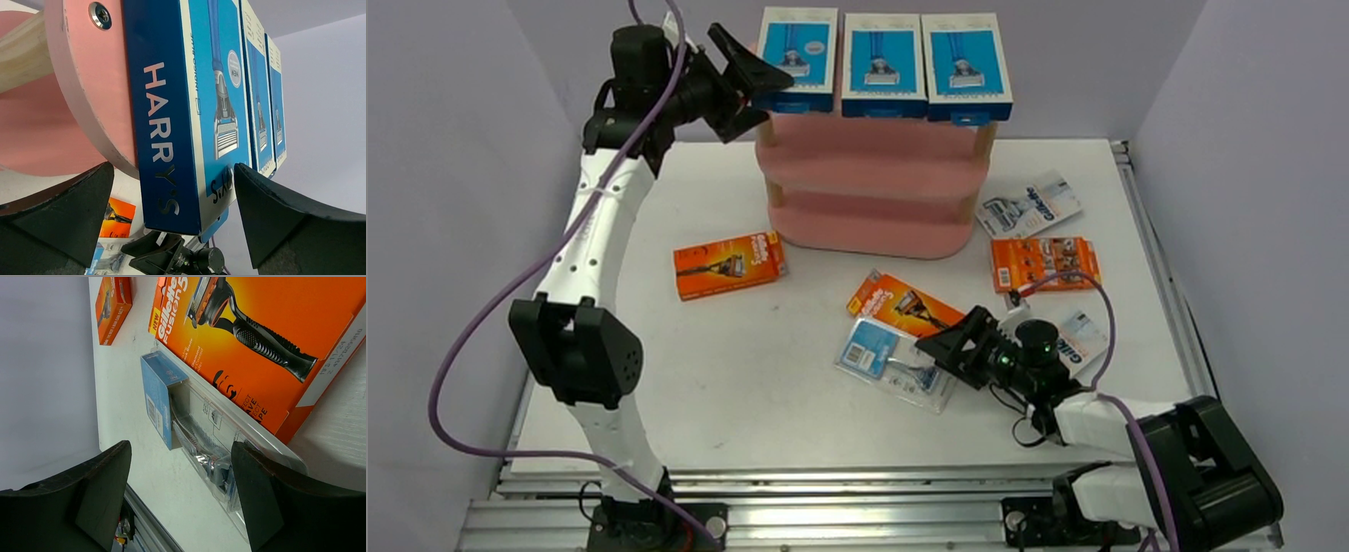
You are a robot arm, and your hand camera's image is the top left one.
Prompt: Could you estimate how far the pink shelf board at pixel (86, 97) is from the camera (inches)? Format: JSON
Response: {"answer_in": 3.9}

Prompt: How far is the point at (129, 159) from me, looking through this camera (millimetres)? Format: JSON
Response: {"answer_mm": 118}

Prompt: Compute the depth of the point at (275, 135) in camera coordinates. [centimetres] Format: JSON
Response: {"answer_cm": 32.0}

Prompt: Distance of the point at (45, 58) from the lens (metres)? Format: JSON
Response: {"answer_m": 0.120}

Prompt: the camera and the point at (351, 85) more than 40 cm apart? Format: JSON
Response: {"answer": true}

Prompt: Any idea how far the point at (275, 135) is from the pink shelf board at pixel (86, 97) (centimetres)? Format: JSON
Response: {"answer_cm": 28.3}

